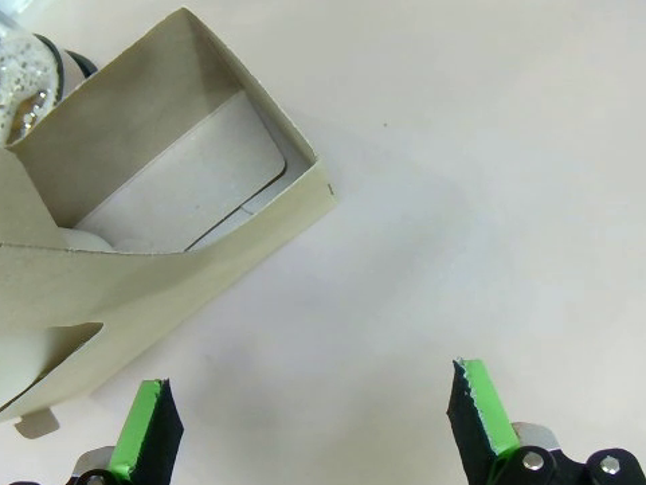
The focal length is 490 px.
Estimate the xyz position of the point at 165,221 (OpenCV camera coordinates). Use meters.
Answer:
(-0.084, -0.012, 0.253)

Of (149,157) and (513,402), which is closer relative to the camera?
(513,402)

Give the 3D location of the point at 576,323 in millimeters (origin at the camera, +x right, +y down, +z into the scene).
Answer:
(131, 40, 225)

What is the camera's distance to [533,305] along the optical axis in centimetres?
22.9

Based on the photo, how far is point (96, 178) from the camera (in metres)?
0.23

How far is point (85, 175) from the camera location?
8.76 inches

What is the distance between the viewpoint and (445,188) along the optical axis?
0.24 m

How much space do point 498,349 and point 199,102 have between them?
196mm

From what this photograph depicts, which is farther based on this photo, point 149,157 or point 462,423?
point 149,157

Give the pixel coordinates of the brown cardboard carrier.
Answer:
(129, 249)

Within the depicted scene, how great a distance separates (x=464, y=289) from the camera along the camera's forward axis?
23.3 cm

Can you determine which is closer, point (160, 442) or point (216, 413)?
point (160, 442)

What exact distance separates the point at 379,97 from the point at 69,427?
25.8 cm

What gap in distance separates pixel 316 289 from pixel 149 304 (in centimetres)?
8.8

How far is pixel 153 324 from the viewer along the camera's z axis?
0.701ft

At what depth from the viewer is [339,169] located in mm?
247

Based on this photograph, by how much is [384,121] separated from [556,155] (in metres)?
0.09

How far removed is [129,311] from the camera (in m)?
0.17
